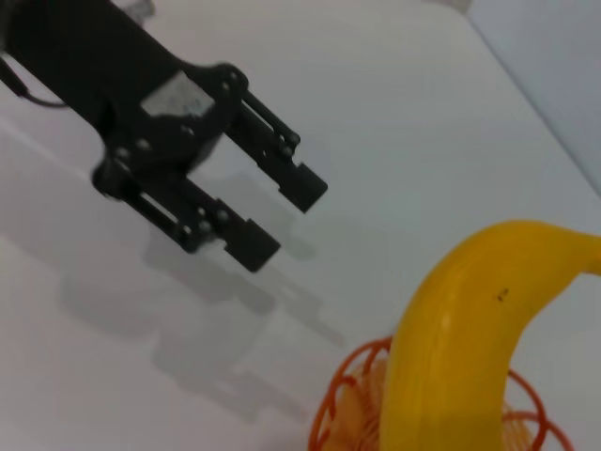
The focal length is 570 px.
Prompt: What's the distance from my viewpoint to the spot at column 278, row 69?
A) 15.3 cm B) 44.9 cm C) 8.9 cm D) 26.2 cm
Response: B) 44.9 cm

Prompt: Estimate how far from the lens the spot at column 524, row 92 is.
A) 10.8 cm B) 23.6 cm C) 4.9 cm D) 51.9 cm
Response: D) 51.9 cm

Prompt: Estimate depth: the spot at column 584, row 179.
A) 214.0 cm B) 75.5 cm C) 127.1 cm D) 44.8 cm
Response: D) 44.8 cm

